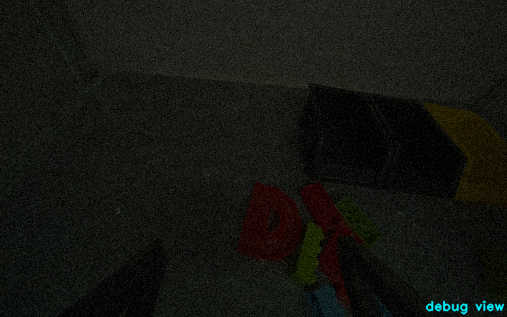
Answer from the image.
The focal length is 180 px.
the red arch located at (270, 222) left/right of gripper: right
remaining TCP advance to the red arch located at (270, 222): 12.5 cm
